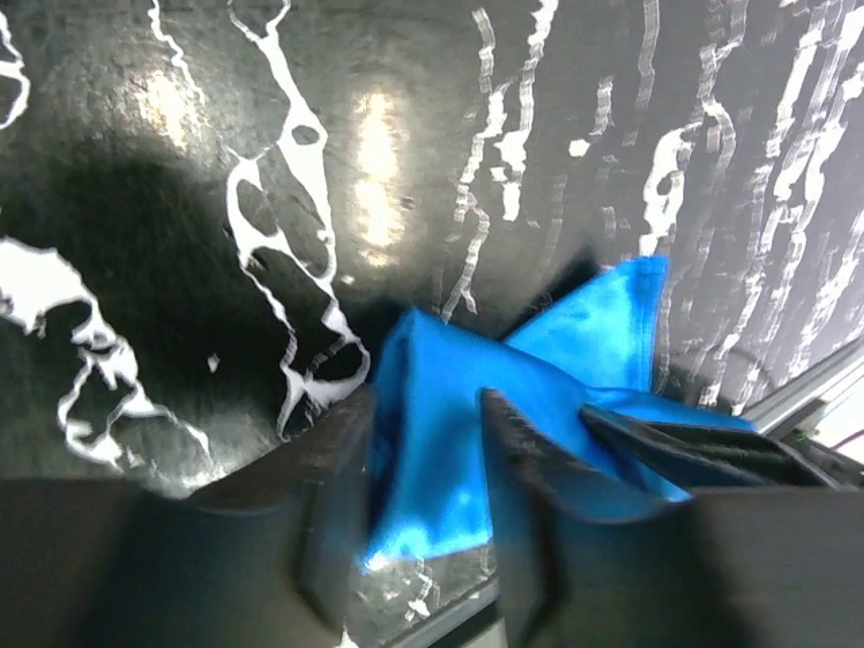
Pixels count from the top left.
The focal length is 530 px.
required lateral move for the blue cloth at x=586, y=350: right
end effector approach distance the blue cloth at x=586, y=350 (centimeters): 5
